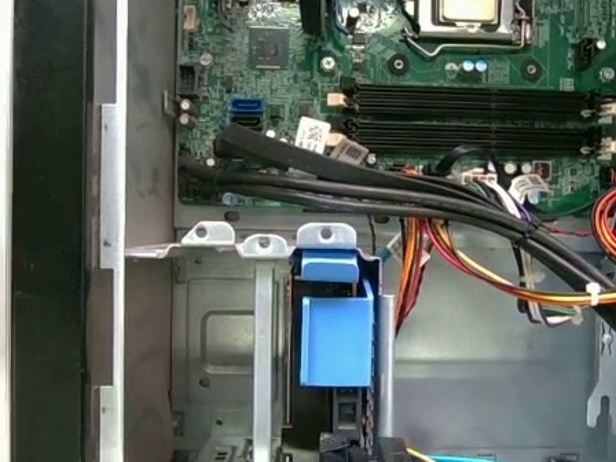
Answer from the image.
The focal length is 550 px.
Guess how far the metal drive cage seen at (x=264, y=374) is from the lens. 16.2 centimeters
Does the camera see pixel (x=531, y=17) from a shorter distance than pixel (x=37, y=279)? no
Tell me the distance between the metal drive cage seen at (x=264, y=374) and the disk seen at (x=334, y=334). 2.5 centimeters
Does pixel (x=68, y=168) sit beyond the 6 centimeters mark from the camera? yes
Estimate the true distance between pixel (x=68, y=168) and pixel (x=39, y=231). 1.8 centimeters
Which of pixel (x=164, y=169) and the disk seen at (x=334, y=334) is the camera farther from? pixel (x=164, y=169)
How far from the camera would you say pixel (x=39, y=231) is? 14.1 centimeters
